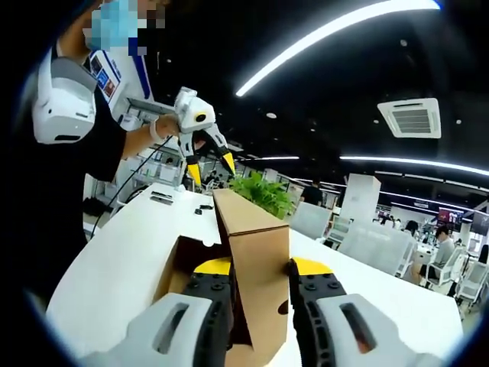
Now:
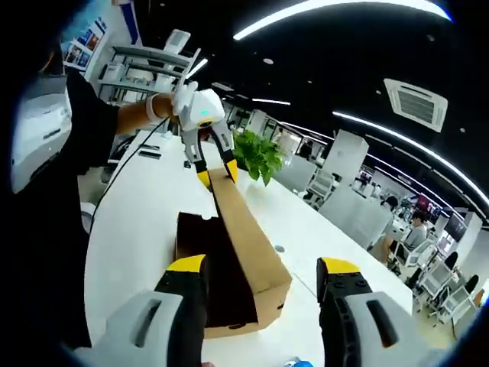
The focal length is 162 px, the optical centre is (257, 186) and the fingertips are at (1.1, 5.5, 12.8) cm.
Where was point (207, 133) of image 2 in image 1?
[202, 141]
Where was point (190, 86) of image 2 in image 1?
[190, 93]
